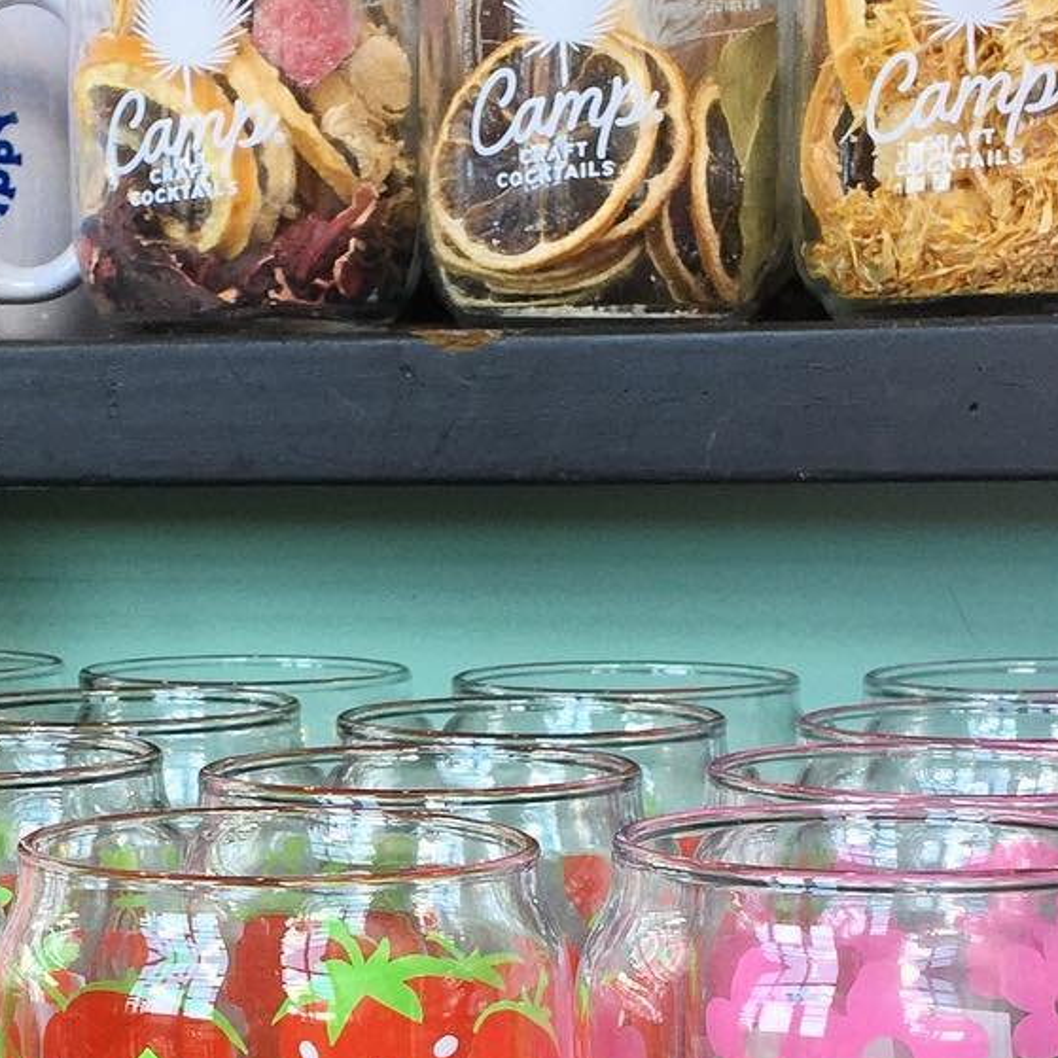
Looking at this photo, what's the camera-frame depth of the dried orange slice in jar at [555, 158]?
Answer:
78.6 centimeters
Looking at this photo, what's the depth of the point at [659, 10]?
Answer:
78.0 centimeters
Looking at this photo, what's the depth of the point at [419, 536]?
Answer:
91.5 centimeters
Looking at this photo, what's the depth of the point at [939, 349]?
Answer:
76.9 centimeters
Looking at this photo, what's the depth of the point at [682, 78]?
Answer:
78.0 centimeters
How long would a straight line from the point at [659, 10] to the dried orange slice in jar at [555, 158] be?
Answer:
3.1 centimeters
